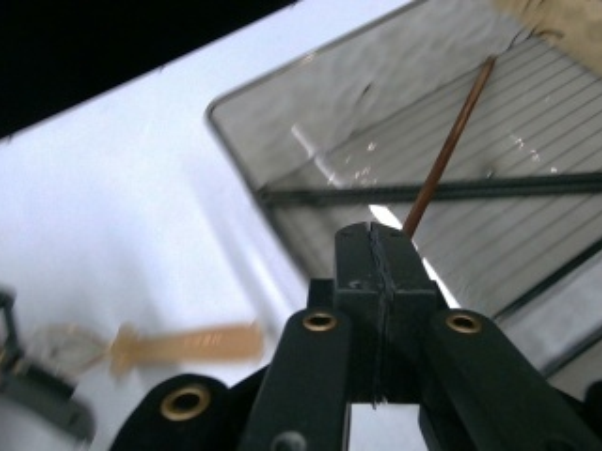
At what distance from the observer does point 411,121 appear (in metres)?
0.270

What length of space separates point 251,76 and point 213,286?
0.566 feet

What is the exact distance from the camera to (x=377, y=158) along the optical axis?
0.261 m

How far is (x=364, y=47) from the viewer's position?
22.2 centimetres

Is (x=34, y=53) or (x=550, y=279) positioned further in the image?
(x=34, y=53)

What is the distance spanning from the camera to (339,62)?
22.2 centimetres

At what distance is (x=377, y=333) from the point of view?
0.077 m

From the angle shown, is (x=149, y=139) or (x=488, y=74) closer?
(x=488, y=74)

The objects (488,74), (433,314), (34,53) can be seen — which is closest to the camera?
(433,314)

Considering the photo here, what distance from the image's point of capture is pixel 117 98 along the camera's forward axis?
336mm

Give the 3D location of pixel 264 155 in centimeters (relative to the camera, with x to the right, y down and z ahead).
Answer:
(-2.1, -4.2, 24.5)

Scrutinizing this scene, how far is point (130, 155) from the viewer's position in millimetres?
304

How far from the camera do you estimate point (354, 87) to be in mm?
241

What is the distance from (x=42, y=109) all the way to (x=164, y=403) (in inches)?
16.00

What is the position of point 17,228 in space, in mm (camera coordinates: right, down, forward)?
(-192, 2, 289)

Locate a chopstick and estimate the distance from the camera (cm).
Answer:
(448, 147), 24.7 cm

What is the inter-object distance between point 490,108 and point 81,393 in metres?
0.298

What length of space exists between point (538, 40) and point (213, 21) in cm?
27.7
